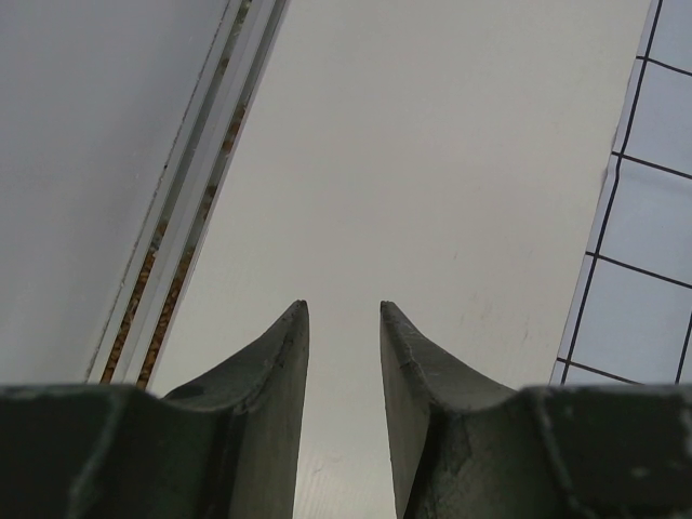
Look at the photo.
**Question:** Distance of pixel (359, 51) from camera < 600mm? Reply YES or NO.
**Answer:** YES

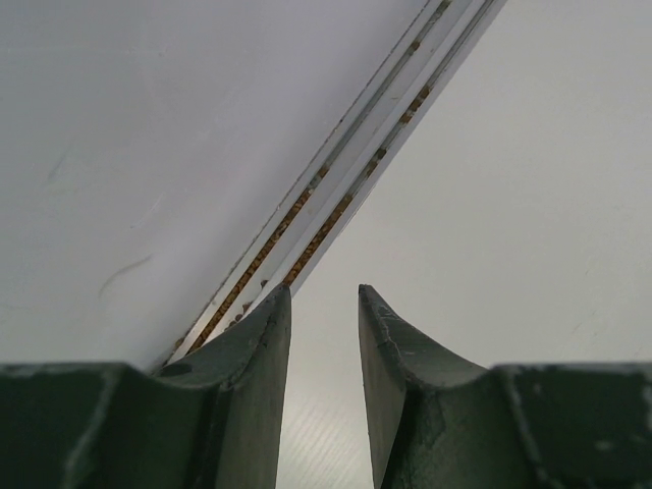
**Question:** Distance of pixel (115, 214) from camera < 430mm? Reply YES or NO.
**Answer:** YES

